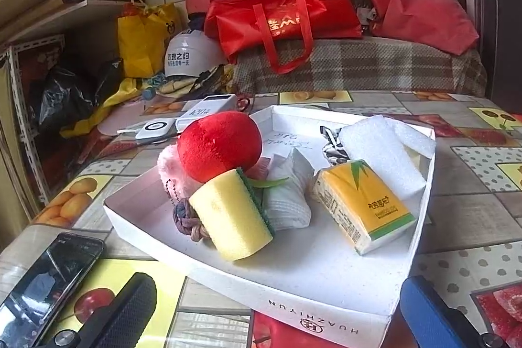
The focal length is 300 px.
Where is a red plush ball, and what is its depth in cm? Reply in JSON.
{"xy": [218, 146], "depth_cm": 19.9}
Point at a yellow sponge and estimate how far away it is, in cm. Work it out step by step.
Location: (232, 222)
Opposite edges: (212, 179), (249, 256)
Size in pixels = sqrt((249 - 212)^2 + (256 - 179)^2) = 85 px
Real size: about 5.8 cm
Depth = focal length * real size / size in pixels = 300 * 5.8 / 85 = 20.5 cm
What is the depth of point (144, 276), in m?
0.099
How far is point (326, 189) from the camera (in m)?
0.234
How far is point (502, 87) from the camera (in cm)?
65.9
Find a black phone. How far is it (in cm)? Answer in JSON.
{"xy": [43, 282], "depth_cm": 19.0}
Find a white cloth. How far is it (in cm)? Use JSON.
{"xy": [289, 193], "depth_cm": 24.0}
